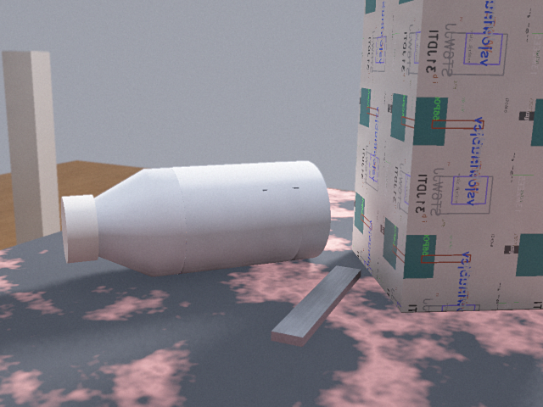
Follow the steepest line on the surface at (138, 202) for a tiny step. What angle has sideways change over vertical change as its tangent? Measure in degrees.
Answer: ~36°
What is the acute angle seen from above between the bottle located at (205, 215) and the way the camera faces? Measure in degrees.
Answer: ~67°
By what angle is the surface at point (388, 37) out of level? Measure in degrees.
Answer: ~90°
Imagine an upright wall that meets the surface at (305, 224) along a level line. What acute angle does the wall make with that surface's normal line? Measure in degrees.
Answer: ~89°
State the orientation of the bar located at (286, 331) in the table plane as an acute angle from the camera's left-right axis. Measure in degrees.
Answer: ~67°
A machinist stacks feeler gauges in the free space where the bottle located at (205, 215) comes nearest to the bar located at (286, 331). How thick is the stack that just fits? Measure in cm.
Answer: ~1.1 cm
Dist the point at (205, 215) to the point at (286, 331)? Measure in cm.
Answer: ~7.3 cm
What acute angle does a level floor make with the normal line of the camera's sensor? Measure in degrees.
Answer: ~13°
